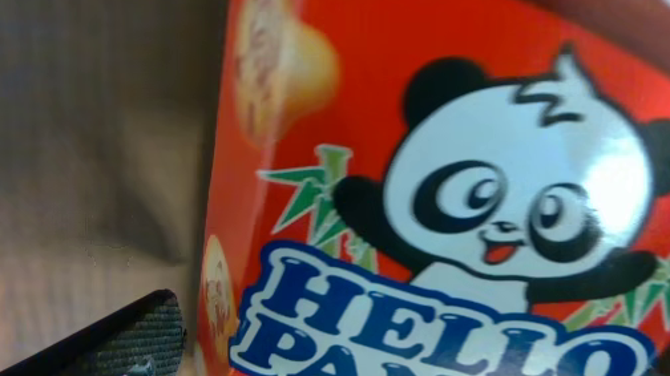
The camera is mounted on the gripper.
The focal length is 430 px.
Determine the vertical component, in the gripper camera image, of the Hello Panda box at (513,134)'s offset from the gripper's pointing line. Roughly is fine. -> 5 cm up
